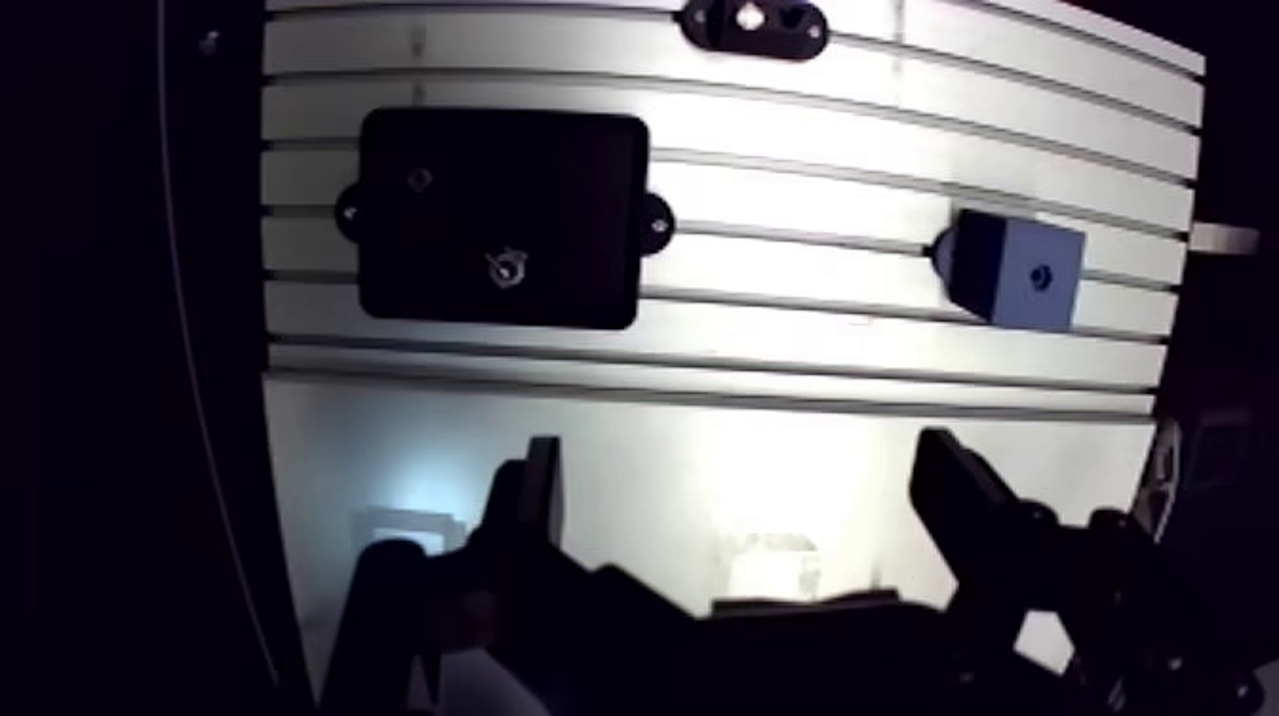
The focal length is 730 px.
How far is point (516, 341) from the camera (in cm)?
53.6
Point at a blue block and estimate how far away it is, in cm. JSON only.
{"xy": [1019, 269], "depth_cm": 45.2}
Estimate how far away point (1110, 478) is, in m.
0.571
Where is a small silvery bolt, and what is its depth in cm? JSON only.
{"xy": [507, 269], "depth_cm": 50.9}
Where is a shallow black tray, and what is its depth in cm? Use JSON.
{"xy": [440, 170], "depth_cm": 48.9}
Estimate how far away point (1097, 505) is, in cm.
58.0
